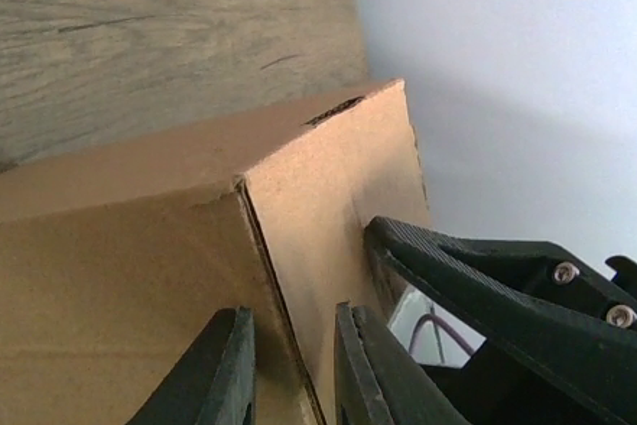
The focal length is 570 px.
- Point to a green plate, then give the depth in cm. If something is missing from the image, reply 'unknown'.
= unknown
